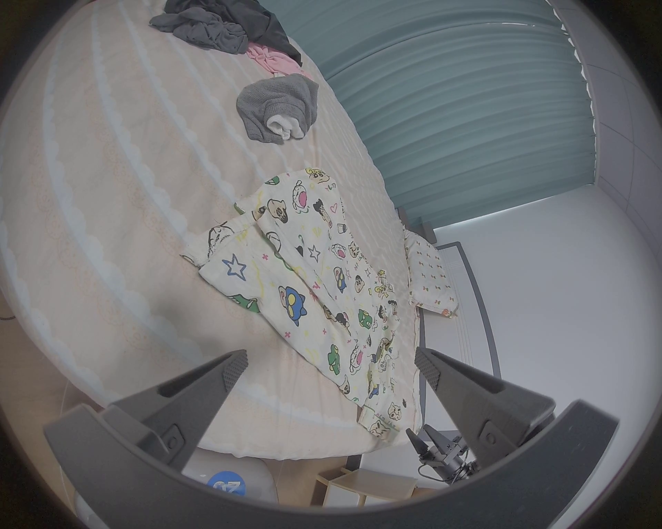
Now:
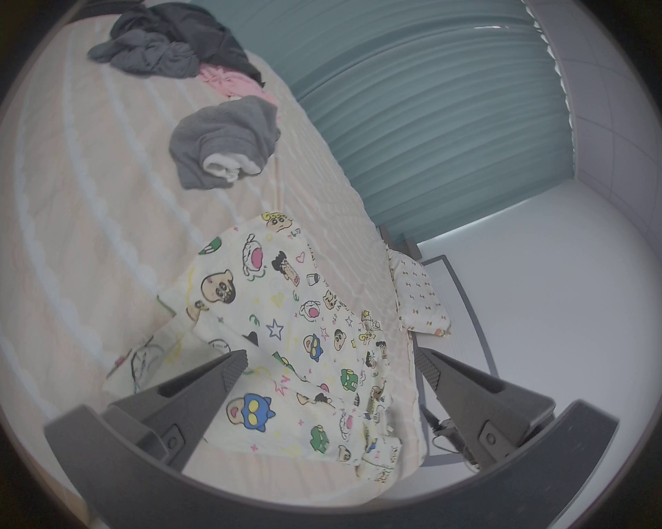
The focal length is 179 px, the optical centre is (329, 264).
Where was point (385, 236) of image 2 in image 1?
[403, 218]
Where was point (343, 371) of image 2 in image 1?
[360, 311]
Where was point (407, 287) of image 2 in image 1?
[419, 266]
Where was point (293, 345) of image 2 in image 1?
[326, 270]
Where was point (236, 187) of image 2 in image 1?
[286, 145]
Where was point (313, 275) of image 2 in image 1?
[342, 225]
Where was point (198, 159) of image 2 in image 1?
[262, 118]
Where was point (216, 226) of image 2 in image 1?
[274, 169]
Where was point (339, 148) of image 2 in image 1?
[362, 129]
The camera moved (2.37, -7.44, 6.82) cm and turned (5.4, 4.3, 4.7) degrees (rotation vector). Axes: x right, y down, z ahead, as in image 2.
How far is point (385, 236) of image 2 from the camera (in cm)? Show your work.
Match in image 1: (403, 218)
Lens distortion: small
Without the rotation = (403, 218) rotated by (-5.4, -4.3, -4.7) degrees = (383, 232)
Shift in y = 232 - 236 = -4 px, too small to triangulate
Depth by eye ≈ 166.5 cm
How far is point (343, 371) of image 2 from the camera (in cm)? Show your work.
Match in image 1: (360, 311)
Lens distortion: too large to triangulate
Depth by eye ≈ 32.6 cm
